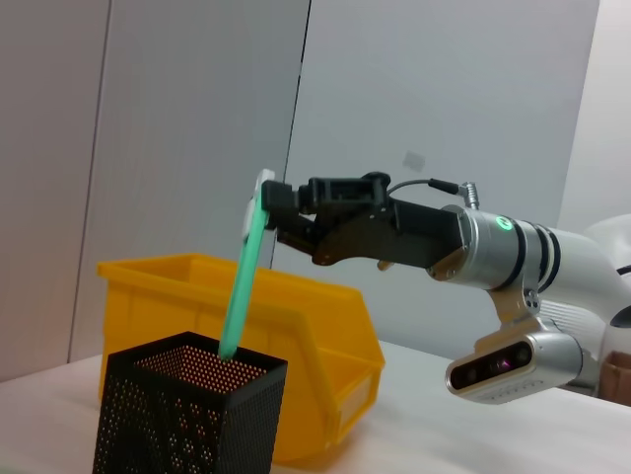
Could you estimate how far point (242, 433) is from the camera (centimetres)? 30.7 centimetres
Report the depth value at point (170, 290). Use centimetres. 46.6 centimetres
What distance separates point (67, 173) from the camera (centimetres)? 55.1 centimetres
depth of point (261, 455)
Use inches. 13.3 inches
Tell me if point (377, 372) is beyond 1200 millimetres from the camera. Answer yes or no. No
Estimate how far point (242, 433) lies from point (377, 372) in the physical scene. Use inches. 9.6 inches
